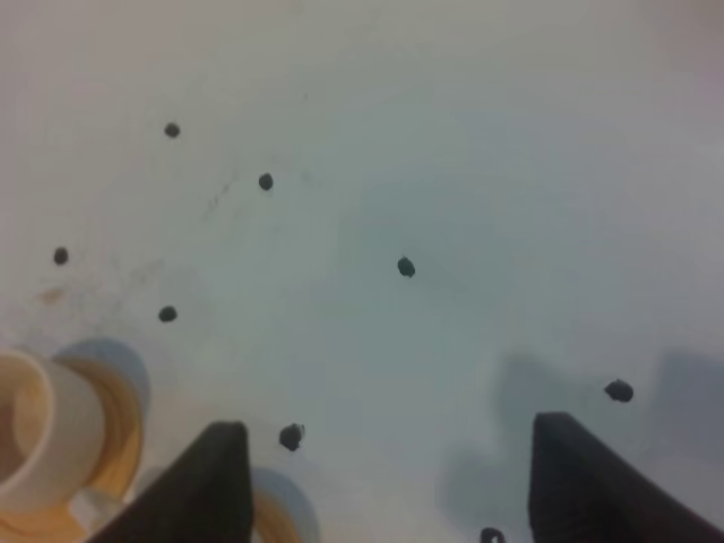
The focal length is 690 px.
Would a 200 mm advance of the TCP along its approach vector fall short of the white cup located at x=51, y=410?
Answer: No.
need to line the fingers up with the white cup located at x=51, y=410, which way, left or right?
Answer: Left.
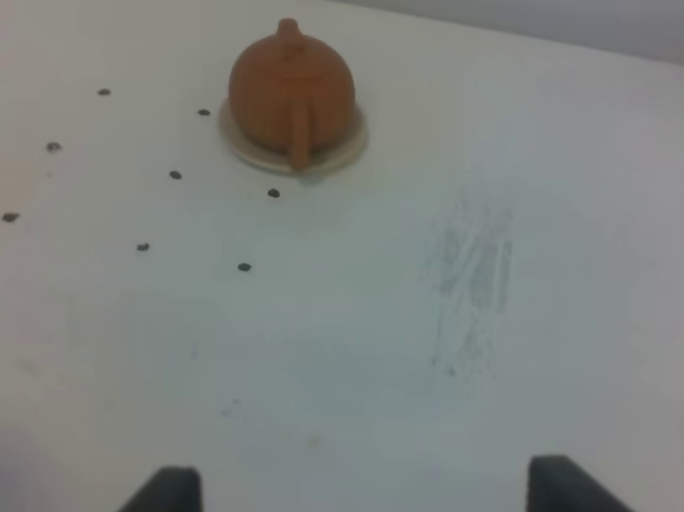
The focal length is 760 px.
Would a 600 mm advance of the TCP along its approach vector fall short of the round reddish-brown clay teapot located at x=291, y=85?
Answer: No.
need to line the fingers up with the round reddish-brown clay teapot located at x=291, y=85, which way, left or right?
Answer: Left.
